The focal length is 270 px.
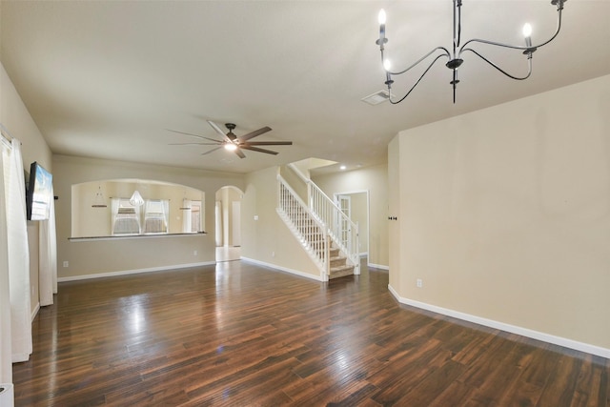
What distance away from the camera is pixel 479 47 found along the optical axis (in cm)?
209

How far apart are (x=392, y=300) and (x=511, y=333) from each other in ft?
5.18

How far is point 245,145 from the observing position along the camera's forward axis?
395cm

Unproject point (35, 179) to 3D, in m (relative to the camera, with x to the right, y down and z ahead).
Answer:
(-3.22, -0.28, 3.18)

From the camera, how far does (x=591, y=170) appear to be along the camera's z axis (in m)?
2.72

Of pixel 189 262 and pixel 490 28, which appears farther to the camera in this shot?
pixel 189 262

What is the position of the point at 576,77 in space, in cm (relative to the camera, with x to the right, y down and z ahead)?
(269, -125, 263)

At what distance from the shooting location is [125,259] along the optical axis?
6.42 meters

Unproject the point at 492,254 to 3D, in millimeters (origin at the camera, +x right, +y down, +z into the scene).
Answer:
(2346, 633, 3328)

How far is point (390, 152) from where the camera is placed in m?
4.84

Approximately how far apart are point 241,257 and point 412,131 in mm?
6459

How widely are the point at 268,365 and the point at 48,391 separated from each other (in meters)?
1.79

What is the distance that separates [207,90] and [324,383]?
9.87ft

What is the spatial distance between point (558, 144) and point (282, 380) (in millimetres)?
3722

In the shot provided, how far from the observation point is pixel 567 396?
2.08 m

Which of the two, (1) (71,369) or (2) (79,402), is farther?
(1) (71,369)

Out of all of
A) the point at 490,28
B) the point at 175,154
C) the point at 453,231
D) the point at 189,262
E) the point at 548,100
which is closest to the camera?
the point at 490,28

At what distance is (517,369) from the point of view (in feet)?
8.01

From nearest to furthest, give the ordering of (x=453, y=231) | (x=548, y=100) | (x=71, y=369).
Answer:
(x=71, y=369)
(x=548, y=100)
(x=453, y=231)

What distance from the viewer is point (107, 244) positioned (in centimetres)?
620

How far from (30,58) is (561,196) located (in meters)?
5.23

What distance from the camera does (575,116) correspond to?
280 cm
